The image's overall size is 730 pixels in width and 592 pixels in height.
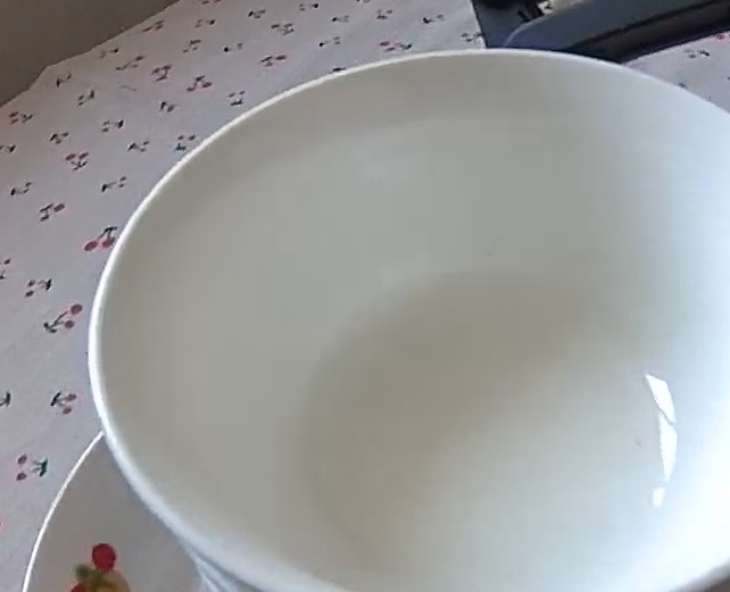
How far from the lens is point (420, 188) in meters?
0.16

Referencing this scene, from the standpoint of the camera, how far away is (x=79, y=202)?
383 millimetres

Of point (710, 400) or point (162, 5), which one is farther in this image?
point (162, 5)

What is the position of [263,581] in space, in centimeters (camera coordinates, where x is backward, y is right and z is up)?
(-8.4, -1.1, -2.9)

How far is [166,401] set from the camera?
12.0 centimetres

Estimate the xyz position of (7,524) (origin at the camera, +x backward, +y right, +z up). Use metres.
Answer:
(-0.259, -0.122, -0.072)

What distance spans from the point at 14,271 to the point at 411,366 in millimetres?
262

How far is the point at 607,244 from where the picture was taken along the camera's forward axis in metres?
0.15

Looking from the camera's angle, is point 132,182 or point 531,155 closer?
point 531,155

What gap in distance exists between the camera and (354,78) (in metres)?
0.15

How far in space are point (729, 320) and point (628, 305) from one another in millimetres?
22

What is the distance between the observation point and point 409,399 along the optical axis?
0.492 ft

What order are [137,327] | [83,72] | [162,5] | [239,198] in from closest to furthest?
[137,327] → [239,198] → [83,72] → [162,5]

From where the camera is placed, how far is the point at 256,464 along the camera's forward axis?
5.28 inches

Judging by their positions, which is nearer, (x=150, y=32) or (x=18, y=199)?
(x=18, y=199)

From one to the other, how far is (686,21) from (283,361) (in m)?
0.10

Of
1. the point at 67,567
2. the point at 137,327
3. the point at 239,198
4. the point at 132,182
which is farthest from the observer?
the point at 132,182

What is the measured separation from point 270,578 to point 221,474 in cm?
4.2

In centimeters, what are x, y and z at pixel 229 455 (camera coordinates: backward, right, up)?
(-12.9, -2.1, -2.4)

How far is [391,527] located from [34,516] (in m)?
0.17

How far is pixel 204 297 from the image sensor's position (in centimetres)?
13.8

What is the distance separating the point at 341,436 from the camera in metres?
0.15

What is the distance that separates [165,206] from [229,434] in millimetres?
38
